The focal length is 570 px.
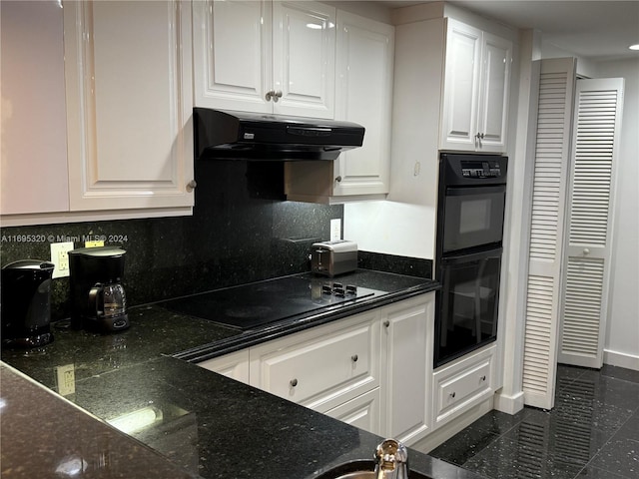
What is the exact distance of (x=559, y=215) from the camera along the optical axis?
3541 millimetres

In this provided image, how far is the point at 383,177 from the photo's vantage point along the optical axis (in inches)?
123

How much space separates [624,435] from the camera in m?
3.38

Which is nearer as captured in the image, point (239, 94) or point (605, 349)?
point (239, 94)

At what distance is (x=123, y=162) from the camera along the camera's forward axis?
6.49 feet

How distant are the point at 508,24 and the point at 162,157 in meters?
2.32

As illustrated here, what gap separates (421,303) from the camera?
2973mm

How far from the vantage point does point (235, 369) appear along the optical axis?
2.04m

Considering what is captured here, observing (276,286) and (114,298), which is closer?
(114,298)

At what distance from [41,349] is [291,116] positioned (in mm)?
1373

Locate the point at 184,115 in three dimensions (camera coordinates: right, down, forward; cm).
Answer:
(-51, -47, 215)

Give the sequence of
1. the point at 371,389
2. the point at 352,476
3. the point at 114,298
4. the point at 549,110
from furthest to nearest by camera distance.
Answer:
1. the point at 549,110
2. the point at 371,389
3. the point at 114,298
4. the point at 352,476

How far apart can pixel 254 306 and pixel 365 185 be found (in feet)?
3.15

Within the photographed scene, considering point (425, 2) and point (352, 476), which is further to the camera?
point (425, 2)

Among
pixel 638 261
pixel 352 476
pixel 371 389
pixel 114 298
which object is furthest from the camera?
pixel 638 261

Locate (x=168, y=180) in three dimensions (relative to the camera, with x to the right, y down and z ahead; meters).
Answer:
(-0.56, -0.22, 2.13)

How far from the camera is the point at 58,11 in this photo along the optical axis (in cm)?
175

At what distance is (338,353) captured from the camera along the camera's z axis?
8.17 feet

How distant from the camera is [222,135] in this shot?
2139 millimetres

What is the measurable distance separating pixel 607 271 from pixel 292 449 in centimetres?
399

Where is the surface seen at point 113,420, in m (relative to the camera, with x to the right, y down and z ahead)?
(-0.48, 0.42, 1.33)

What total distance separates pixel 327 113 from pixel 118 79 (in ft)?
3.54

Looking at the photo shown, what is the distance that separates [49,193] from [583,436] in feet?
10.4
